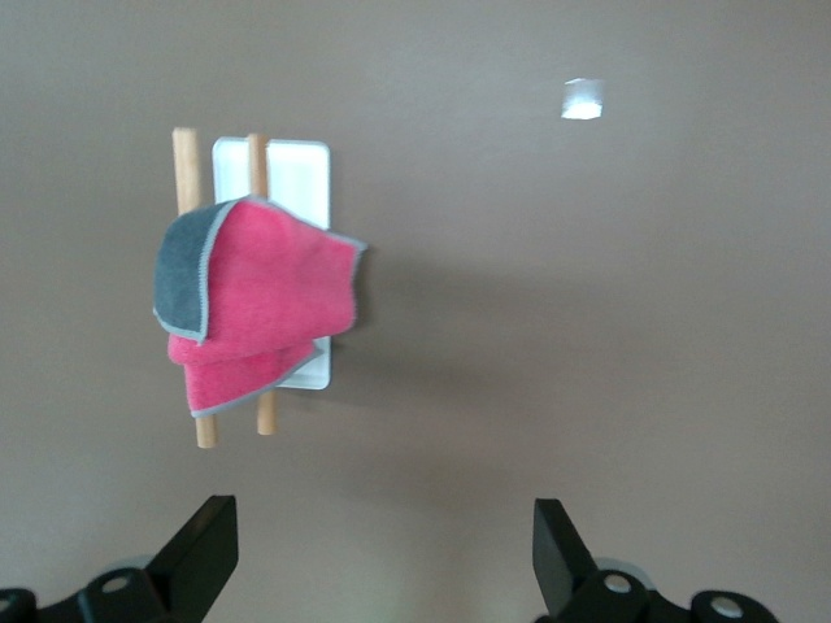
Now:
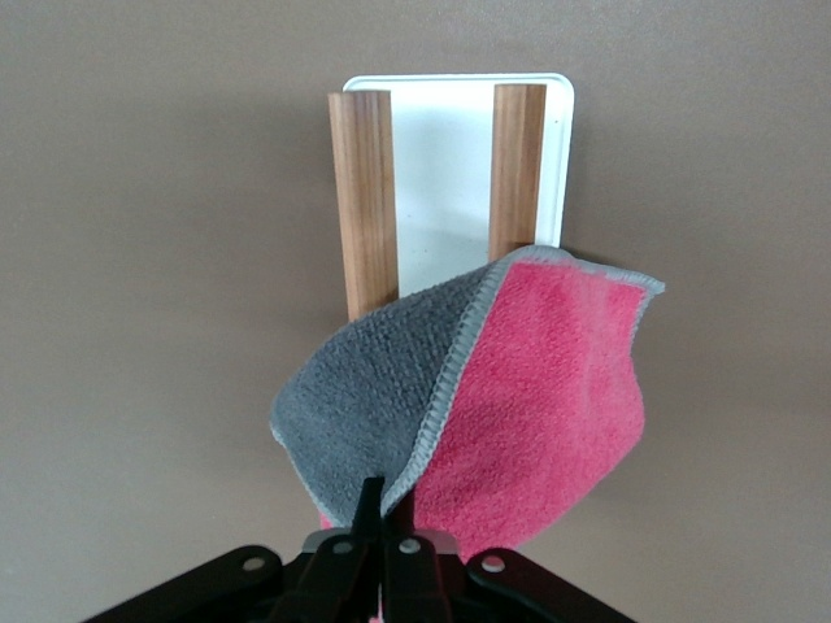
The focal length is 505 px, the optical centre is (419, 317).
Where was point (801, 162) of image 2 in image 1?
[439, 194]
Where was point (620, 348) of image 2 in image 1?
[340, 276]
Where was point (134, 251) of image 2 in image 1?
[93, 228]
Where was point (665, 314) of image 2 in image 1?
[388, 275]
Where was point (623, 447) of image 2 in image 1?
[337, 324]
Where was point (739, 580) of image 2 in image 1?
[468, 471]
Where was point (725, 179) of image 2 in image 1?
[405, 201]
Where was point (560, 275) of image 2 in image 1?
[281, 219]
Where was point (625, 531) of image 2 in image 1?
[390, 431]
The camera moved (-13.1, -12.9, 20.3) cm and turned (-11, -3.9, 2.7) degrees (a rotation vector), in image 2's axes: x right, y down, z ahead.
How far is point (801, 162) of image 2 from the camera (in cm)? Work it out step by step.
Same point in image 1: (439, 194)
Lens distortion: small
Without the rotation = (439, 194) rotated by (11, 3.9, -2.7) degrees = (468, 82)
Shift in x = 468 - 801 = -333 px
Pixels from centre = 468 - 419 = 49 px
Depth = (focal length * move right - pixels from centre * move ahead) / shift = (505 * (-13.1) - 49 * 20.3) / (-333) = (-6615.5 - 994.7) / (-333) = -7610.2 / (-333) = 22.9 cm
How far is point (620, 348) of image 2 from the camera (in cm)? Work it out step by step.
Same point in image 1: (340, 276)
Lens distortion: small
Without the rotation = (340, 276) rotated by (11, 3.9, -2.7) degrees = (369, 180)
Shift in x = 369 - 620 = -251 px
Pixels from centre = 369 - 419 = -50 px
Depth = (focal length * move right - pixels from centre * move ahead) / shift = (505 * (-13.1) - (-50) * 20.3) / (-251) = (-6615.5 - (-1015)) / (-251) = -5600.5 / (-251) = 22.3 cm
